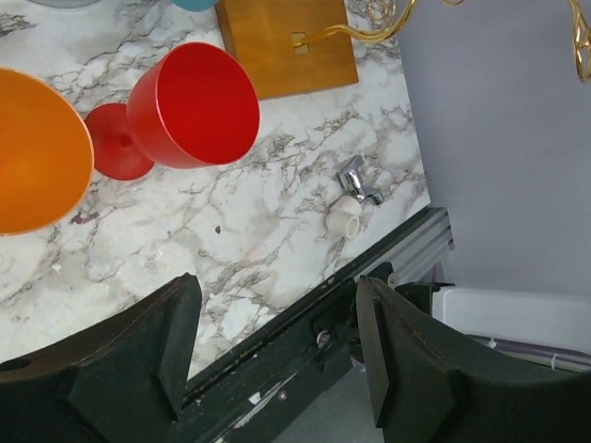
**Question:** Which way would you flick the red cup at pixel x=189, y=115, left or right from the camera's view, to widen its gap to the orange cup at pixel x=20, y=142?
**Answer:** right

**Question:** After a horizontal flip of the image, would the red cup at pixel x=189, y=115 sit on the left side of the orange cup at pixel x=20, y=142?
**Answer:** yes

